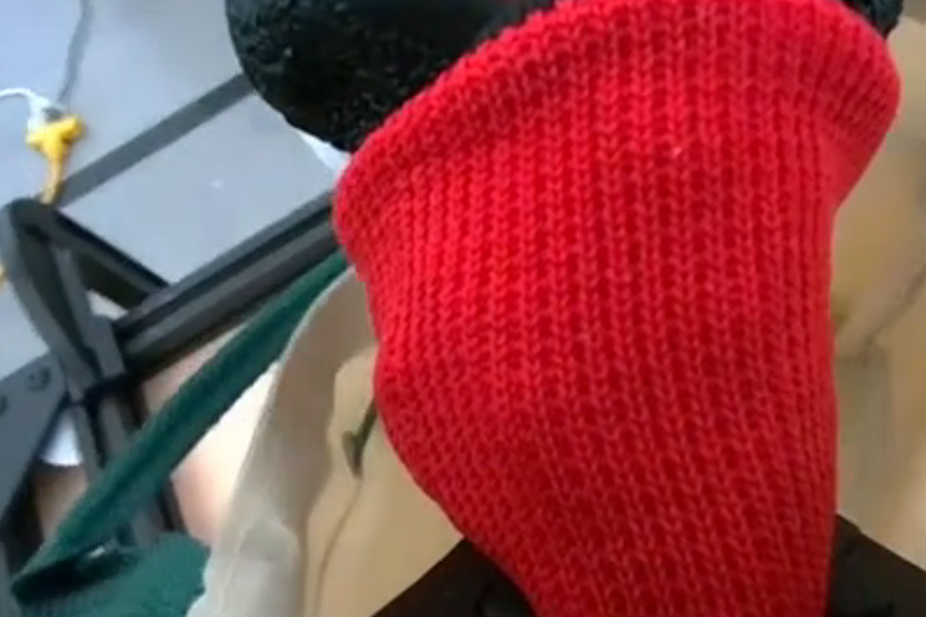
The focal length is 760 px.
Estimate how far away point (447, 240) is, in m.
0.07
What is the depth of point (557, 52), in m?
0.06
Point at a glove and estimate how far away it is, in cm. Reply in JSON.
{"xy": [589, 196], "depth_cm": 6.3}
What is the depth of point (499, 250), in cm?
6.5
